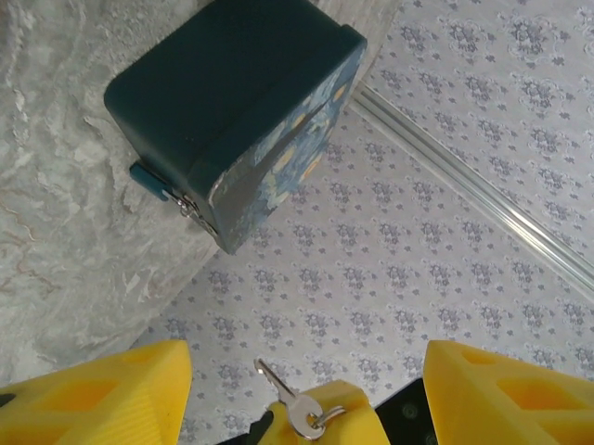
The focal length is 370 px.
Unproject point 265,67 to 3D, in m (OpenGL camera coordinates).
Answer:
(-0.018, 0.079, -0.183)

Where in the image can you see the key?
(279, 387)

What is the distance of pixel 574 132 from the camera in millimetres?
513

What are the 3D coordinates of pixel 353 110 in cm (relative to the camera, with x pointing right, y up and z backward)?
(11.1, 24.1, -78.1)

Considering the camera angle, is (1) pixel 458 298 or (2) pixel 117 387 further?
(1) pixel 458 298

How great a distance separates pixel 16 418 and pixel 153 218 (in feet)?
0.930

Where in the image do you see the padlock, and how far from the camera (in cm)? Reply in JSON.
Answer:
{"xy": [149, 179], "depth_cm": 24.1}

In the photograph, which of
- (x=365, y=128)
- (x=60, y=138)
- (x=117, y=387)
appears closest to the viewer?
(x=117, y=387)

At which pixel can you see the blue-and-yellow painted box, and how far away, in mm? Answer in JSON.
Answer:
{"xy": [233, 93], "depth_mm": 177}

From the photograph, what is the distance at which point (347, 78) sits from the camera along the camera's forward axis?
0.222 meters

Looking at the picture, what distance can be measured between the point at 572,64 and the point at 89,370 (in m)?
0.573

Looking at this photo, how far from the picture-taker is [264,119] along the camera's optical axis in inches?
6.88

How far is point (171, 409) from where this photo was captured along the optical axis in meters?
0.082

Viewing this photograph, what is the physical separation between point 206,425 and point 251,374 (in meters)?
0.119

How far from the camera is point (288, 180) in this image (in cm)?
29.3

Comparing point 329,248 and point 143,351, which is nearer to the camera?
point 143,351

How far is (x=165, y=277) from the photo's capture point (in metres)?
0.488

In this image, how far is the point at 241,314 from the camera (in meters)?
0.689

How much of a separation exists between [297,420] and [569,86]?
547 millimetres

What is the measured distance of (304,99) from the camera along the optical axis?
185mm
